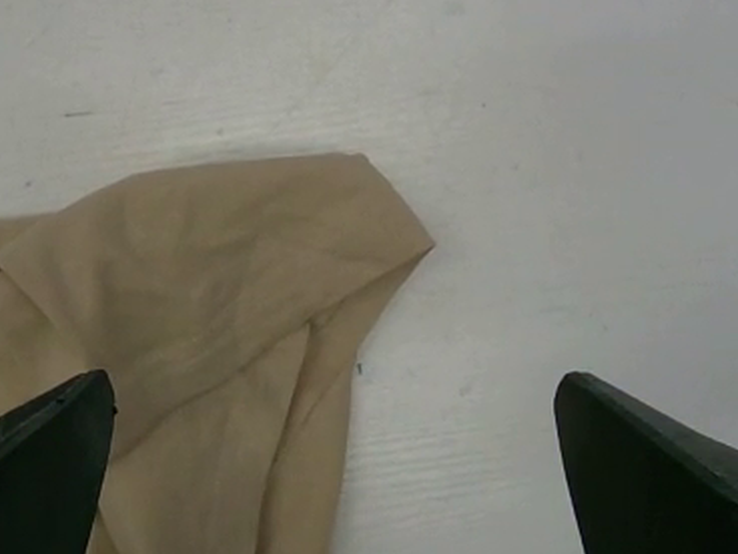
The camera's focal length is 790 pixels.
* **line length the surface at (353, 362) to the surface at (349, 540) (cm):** 7
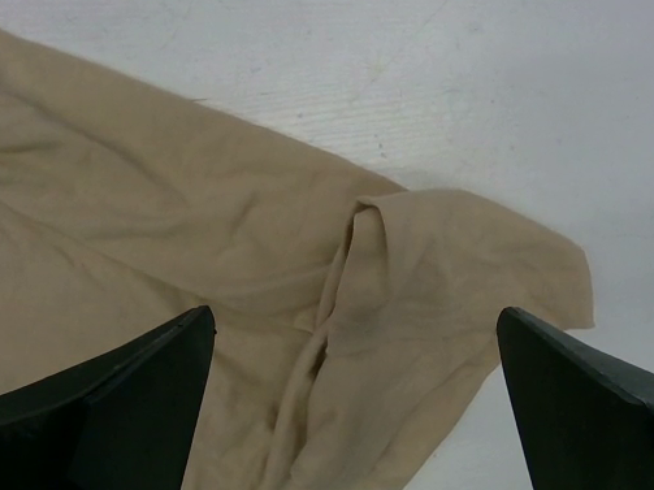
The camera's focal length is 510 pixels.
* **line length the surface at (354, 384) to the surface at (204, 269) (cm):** 10
